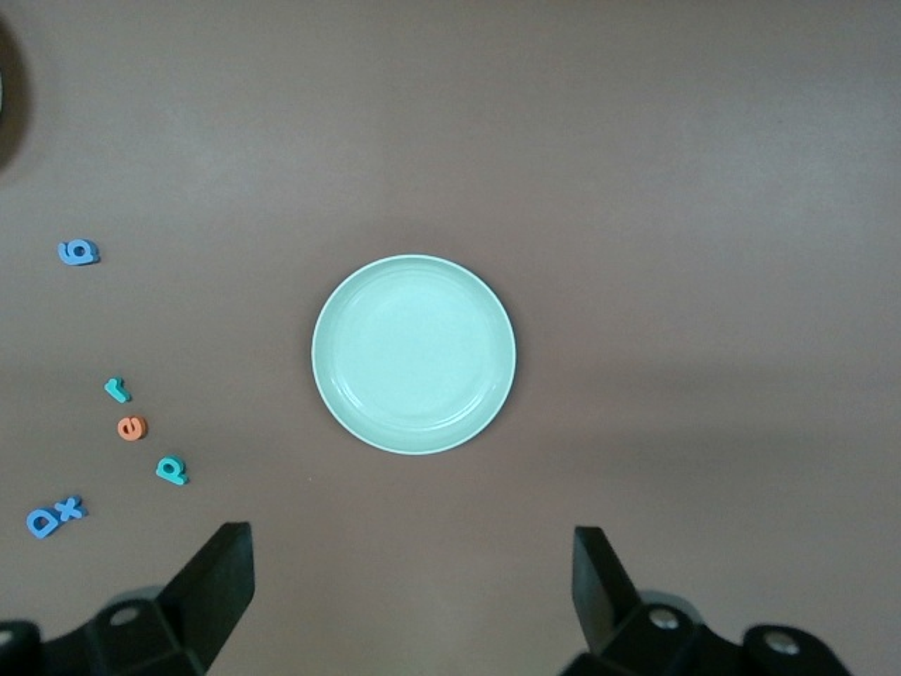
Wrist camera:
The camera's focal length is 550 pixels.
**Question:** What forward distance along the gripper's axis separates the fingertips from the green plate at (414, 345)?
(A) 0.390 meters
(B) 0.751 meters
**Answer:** (A) 0.390 meters

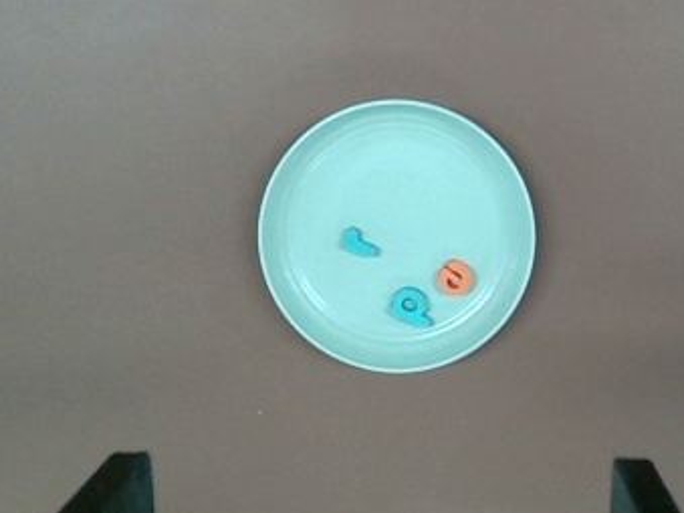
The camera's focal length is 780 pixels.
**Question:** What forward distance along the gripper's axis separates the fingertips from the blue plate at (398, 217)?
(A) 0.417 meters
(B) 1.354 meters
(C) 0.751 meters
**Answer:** (A) 0.417 meters

